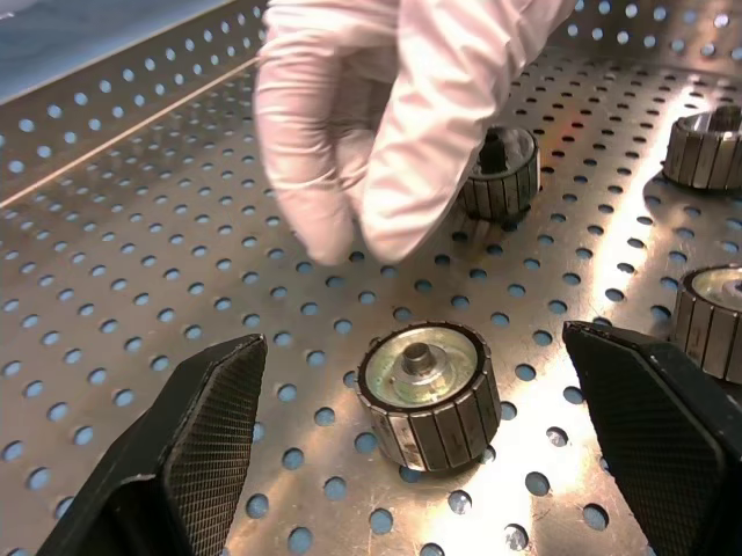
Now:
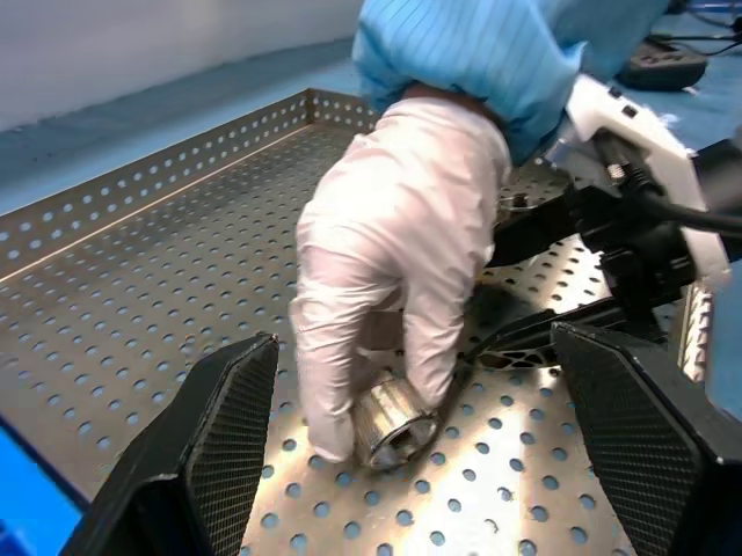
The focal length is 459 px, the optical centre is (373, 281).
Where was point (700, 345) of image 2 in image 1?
out of view
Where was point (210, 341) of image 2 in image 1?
hidden
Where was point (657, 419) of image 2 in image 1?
on the gripper
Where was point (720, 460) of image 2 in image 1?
on the gripper
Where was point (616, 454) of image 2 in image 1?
on the gripper
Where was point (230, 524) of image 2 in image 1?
on the gripper
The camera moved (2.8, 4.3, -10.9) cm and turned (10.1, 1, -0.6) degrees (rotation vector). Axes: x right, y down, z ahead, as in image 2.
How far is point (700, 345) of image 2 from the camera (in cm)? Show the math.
In image 1: out of view, so can't triangulate
Depth by eye ≈ 22.1 cm
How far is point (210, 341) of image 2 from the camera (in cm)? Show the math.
In image 1: hidden, so can't triangulate
Depth by eye ≈ 24.1 cm
